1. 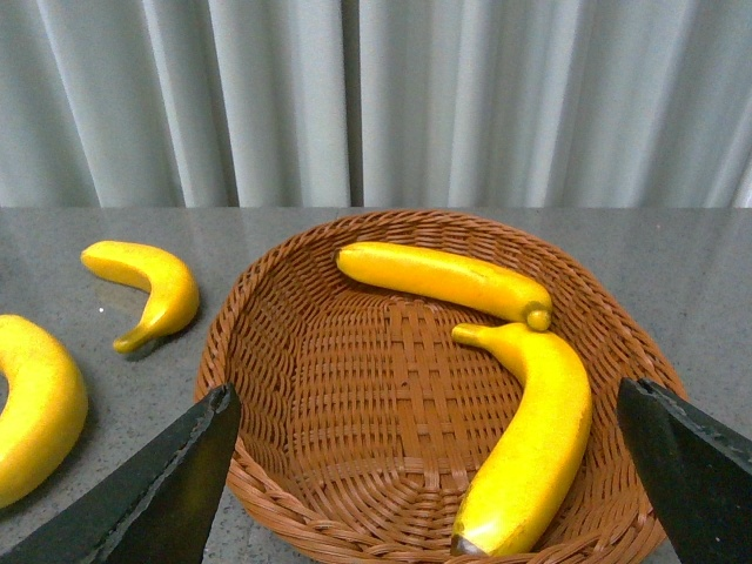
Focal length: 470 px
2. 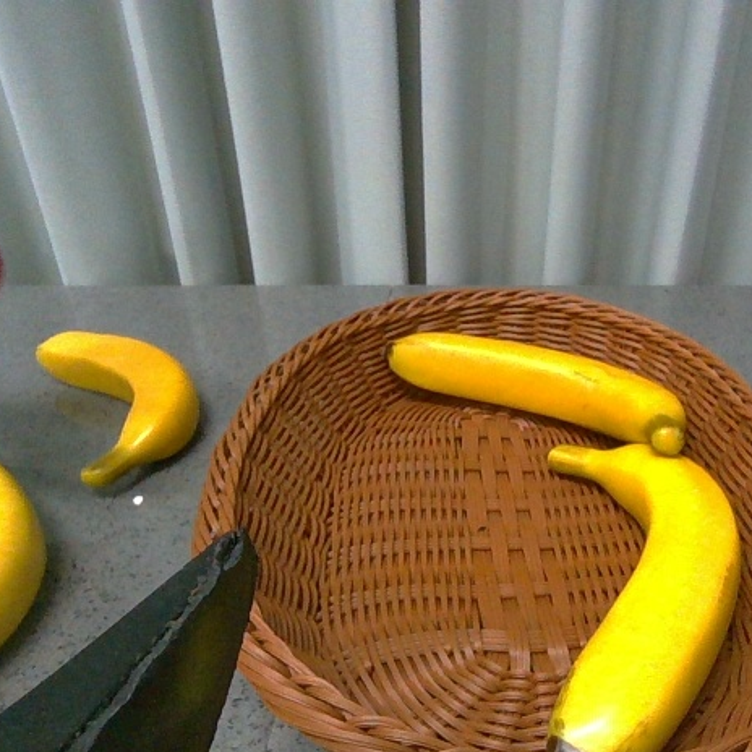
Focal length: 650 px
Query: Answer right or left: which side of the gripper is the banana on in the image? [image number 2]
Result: left
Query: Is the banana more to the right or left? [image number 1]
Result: left
